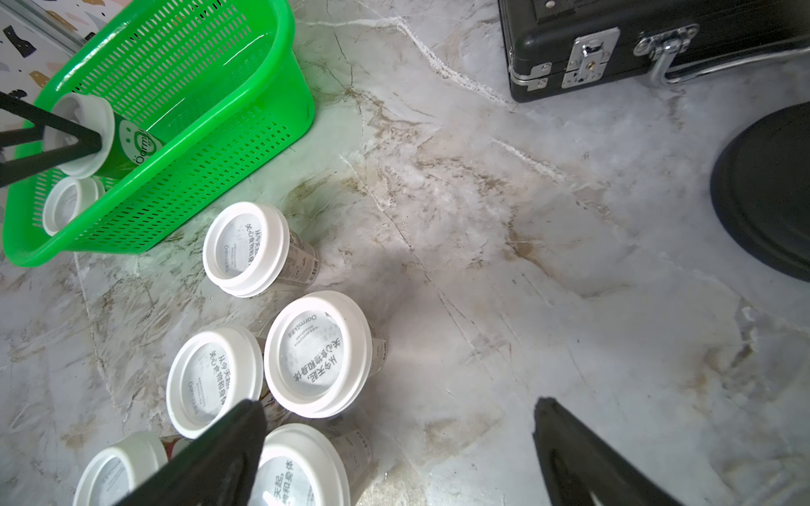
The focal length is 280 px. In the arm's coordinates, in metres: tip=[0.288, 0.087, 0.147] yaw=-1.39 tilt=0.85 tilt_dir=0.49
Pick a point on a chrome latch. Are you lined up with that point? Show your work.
Chrome latch: at (592, 49)
Going straight down, the gripper lands at: (458, 382)
Error right in the image ≈ 0.115 m
Error up in the image ≈ 0.210 m
Image right, in the arm's axes = (cos(yaw), sin(yaw)) = (cos(-1.39), sin(-1.39)) = (0.180, -0.984)
Image up, in the arm's axes = (-sin(yaw), cos(yaw)) = (0.984, 0.180)
Move = error right × image right + error up × image up = 0.115 × (0.180, -0.984) + 0.210 × (0.984, 0.180) = (0.227, -0.075) m
Target = tip + move = (0.288, 0.087) + (0.227, -0.075) = (0.515, 0.012) m
Distance to move = √(0.227² + (-0.075)²) = 0.239 m
Lined up (within 0.02 m)? 0.239 ≥ 0.02, so no
